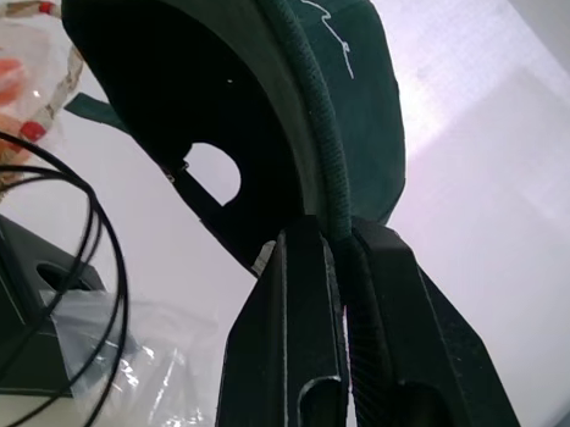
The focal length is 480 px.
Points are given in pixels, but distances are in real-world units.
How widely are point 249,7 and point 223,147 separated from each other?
11.1 cm

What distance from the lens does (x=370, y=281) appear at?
0.07 m

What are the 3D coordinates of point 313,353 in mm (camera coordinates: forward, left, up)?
(63, -4, -18)

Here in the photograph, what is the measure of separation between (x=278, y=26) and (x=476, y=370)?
57 mm

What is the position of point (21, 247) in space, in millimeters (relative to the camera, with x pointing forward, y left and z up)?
(365, 206, -26)

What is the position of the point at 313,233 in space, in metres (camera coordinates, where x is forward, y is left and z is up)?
(0.086, -0.005, -0.003)

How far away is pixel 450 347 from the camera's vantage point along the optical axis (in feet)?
0.21

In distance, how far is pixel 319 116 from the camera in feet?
0.27

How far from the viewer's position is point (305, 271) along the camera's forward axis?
0.246 feet

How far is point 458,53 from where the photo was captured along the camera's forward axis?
68.7 centimetres

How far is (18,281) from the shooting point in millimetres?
339

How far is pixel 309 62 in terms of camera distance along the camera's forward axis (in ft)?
0.26

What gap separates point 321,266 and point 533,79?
2.481 ft

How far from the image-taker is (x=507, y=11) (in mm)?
699

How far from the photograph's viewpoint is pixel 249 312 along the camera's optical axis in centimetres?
7.3

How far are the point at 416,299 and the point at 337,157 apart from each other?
0.03 metres
